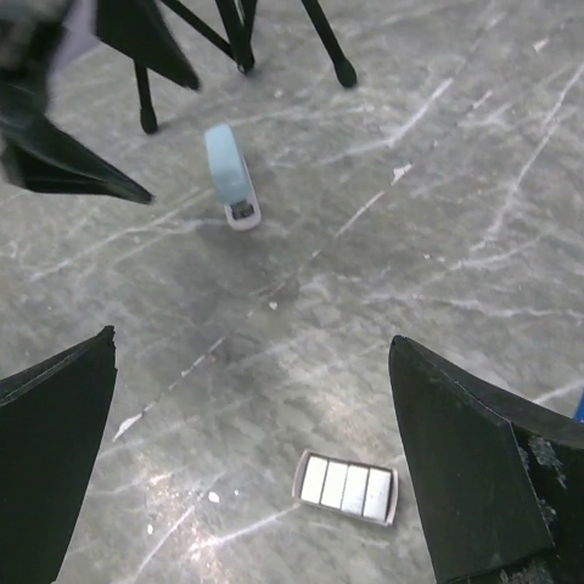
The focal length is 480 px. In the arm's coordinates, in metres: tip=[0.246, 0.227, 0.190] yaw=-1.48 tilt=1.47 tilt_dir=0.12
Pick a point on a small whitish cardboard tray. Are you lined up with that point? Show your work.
Small whitish cardboard tray: pixel (349, 475)
Where the gripper would land, going straight down: (336, 473)
Offset right in the picture ≈ 0.008 m
Offset up in the picture ≈ -0.001 m
Picture right, in the arm's axes = (cos(yaw), sin(yaw)) = (cos(-1.48), sin(-1.48)) = (0.091, -0.996)
Picture up, in the arm's axes = (-sin(yaw), cos(yaw)) = (0.996, 0.091)
Move = offset right · picture right + offset up · picture up = 0.008 · (0.091, -0.996) + (-0.001) · (0.996, 0.091) = (0.000, -0.008) m
Target = tip + move = (0.246, 0.227) + (0.000, -0.008) = (0.246, 0.219) m
Length of the move = √(0.000² + (-0.008)²) = 0.008 m
Lined up (within 0.02 m)? 0.008 < 0.02, so yes
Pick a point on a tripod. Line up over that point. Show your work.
Tripod: pixel (236, 41)
Where the gripper would land, going straight down: (336, 473)
Offset right in the picture ≈ -0.069 m
Offset up in the picture ≈ 0.427 m
Picture right, in the arm's axes = (cos(yaw), sin(yaw)) = (cos(-1.48), sin(-1.48)) = (0.091, -0.996)
Picture up, in the arm's axes = (-sin(yaw), cos(yaw)) = (0.996, 0.091)
Move = offset right · picture right + offset up · picture up = -0.069 · (0.091, -0.996) + 0.427 · (0.996, 0.091) = (0.419, 0.108) m
Target = tip + move = (0.246, 0.227) + (0.419, 0.108) = (0.665, 0.335) m
Length of the move = √(0.419² + 0.108²) = 0.433 m
Lined up already (within 0.02 m)? 0.433 ≥ 0.02, so no
